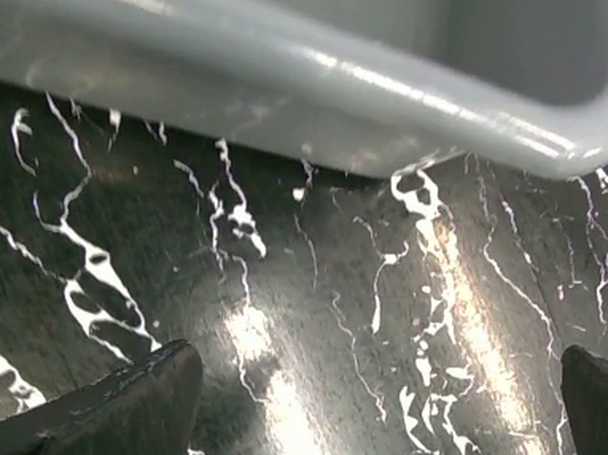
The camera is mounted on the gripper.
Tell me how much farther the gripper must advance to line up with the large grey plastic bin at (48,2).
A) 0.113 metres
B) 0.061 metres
B)
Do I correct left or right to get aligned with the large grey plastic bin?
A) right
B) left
B)
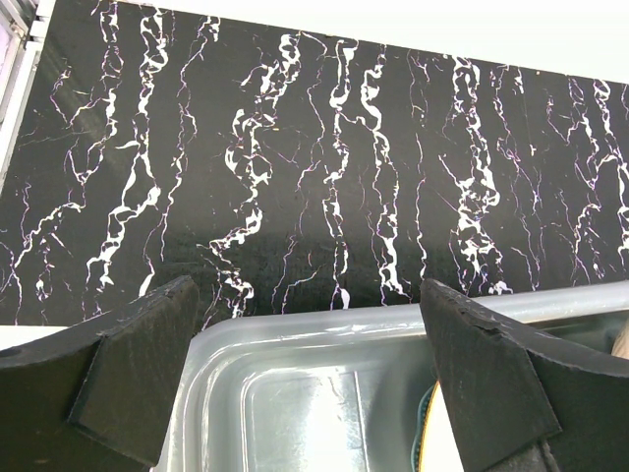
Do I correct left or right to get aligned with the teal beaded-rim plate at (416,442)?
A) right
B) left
A)
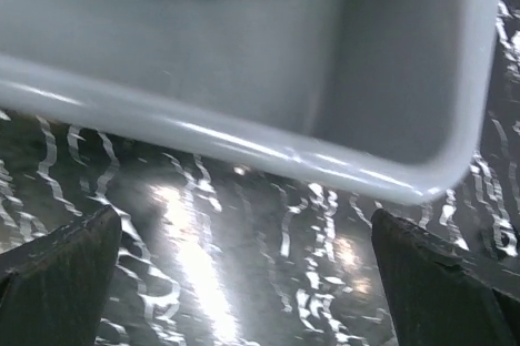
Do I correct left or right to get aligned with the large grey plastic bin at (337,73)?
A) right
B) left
A)
